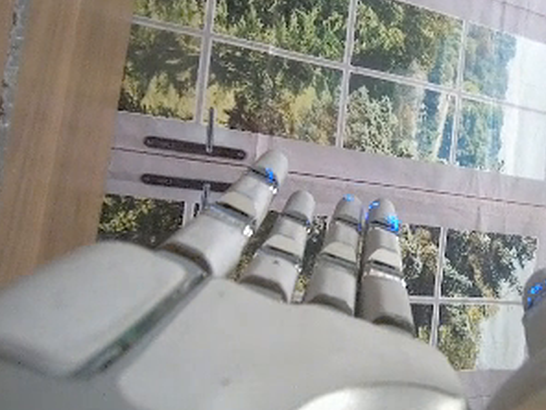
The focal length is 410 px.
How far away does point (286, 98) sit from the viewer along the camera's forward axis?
62.5 centimetres

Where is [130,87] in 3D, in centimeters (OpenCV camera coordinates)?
(-17.1, -13.9, 61.1)

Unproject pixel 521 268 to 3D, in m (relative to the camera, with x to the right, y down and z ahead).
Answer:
(0.445, 0.108, 0.659)

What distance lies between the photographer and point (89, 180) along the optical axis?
0.543 meters

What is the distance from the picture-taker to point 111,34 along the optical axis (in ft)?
1.754

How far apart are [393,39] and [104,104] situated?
0.404 m

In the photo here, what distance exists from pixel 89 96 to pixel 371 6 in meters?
0.399

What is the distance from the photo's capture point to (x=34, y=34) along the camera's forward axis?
36.9cm

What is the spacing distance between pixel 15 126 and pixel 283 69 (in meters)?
0.349

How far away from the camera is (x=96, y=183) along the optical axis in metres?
0.570

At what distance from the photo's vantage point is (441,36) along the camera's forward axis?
63.7 cm

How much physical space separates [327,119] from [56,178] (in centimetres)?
33.8

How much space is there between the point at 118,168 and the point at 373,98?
14.18 inches

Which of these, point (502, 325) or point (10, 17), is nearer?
point (10, 17)

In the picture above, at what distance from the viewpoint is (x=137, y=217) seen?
24.13 inches

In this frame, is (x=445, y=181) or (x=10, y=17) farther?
(x=445, y=181)

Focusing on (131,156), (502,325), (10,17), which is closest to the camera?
(10,17)

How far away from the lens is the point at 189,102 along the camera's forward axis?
61.6 cm

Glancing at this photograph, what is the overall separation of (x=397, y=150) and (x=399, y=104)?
6.9 cm

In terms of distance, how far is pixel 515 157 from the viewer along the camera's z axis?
65.2 cm

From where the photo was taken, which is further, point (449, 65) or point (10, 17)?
point (449, 65)

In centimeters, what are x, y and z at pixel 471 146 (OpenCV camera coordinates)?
(33.5, -9.3, 64.6)

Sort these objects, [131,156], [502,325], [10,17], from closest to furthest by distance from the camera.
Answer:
[10,17] → [131,156] → [502,325]
